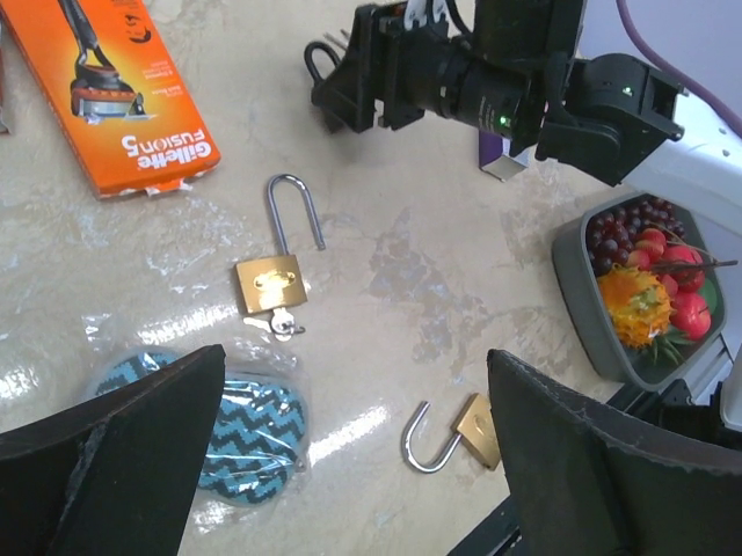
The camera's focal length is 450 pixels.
if the hand moves 14 in straight ahead, does it still fall short of the key at 282,323 No
Please report the left/right offset of the key at 282,323 from the gripper. 3.0 in to the left
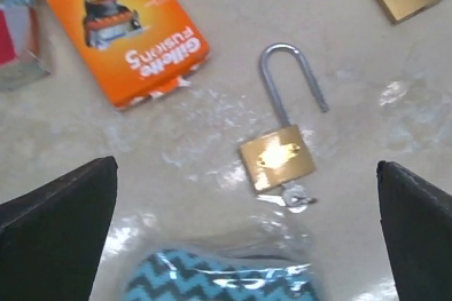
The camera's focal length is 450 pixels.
if the hand moves 4 in straight ahead, does it still fall short of the key at 291,193 Yes
Please report the left/right offset of the key at 291,193 from the gripper. 1.1 in to the right
